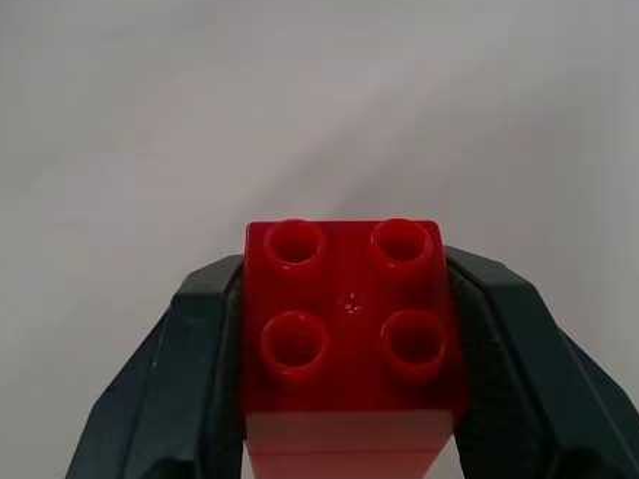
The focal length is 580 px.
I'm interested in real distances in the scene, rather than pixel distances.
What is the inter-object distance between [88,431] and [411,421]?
0.04 metres

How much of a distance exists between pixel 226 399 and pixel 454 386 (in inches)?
1.21

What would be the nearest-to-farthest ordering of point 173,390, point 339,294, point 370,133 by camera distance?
1. point 173,390
2. point 339,294
3. point 370,133

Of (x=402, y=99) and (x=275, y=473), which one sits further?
(x=402, y=99)

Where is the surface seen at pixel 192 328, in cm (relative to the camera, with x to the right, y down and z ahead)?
(-1.5, 1.1, 7.0)

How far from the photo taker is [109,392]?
2.54 inches

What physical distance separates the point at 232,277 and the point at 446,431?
1.48 inches

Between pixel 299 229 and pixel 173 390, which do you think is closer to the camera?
pixel 173 390

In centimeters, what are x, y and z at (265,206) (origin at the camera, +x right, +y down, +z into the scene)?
(-1.5, -1.0, 16.1)

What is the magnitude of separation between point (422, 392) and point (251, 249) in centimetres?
3.3

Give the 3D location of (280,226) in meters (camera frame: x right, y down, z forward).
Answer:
(-0.006, -0.002, 0.087)

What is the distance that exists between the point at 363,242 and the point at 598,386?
1.50 inches

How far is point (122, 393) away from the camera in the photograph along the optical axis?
0.06 m

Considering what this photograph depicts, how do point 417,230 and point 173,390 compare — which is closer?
point 173,390

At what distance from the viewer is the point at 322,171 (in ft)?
0.55

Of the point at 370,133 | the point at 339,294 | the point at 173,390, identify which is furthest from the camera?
the point at 370,133

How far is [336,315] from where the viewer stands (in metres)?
0.08

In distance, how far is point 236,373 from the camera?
0.07 meters

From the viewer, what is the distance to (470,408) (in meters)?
0.08

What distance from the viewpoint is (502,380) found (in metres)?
0.07

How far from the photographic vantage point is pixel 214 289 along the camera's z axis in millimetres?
78

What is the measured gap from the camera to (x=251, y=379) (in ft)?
0.26

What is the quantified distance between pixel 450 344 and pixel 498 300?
0.035ft
